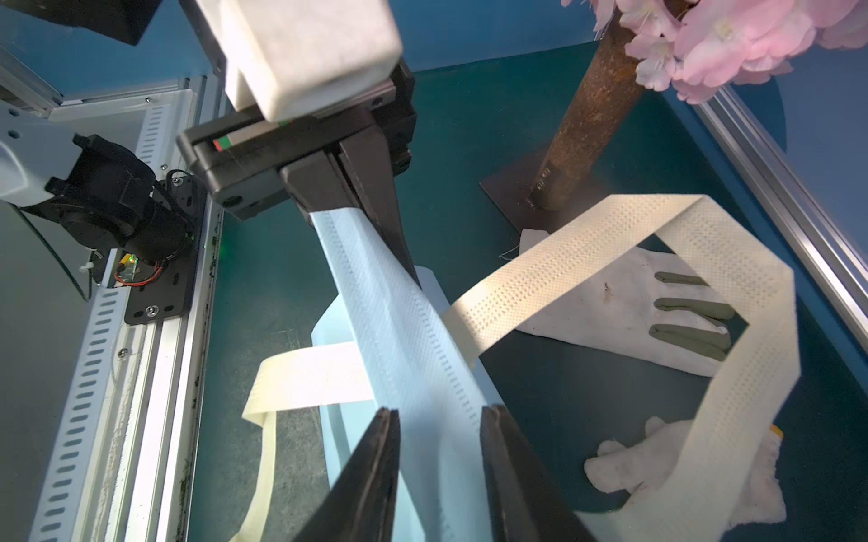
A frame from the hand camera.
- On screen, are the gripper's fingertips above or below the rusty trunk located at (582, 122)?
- below
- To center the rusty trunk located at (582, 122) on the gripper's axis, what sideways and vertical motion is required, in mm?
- 142mm to the right; 62mm up
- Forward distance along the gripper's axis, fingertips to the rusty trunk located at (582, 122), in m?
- 0.259m
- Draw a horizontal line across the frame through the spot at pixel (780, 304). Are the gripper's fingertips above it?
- no
